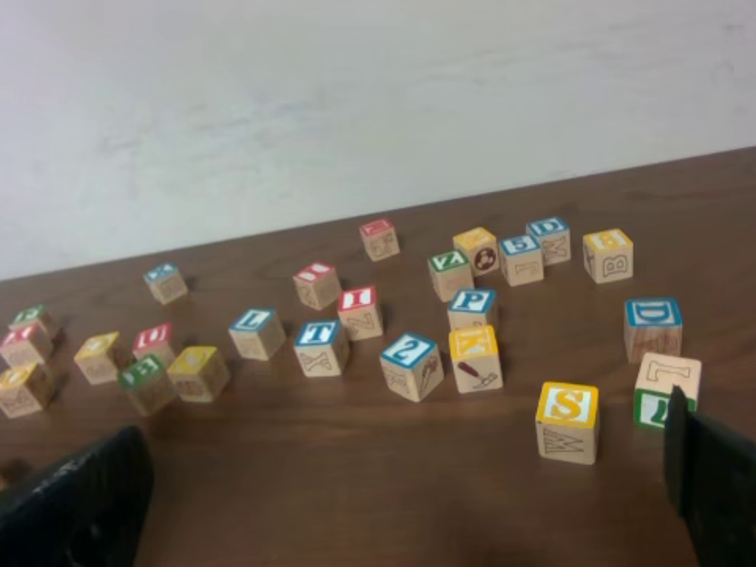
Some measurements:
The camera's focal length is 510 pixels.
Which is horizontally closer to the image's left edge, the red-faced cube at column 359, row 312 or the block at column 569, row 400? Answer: the red-faced cube
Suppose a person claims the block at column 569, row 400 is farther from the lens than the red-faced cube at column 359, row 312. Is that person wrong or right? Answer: wrong
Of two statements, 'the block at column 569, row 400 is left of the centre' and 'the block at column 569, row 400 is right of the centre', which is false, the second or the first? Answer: the first
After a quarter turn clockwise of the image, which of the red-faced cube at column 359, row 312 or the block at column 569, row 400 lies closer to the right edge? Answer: the red-faced cube
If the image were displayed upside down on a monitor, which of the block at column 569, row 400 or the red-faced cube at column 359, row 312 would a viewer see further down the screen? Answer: the red-faced cube
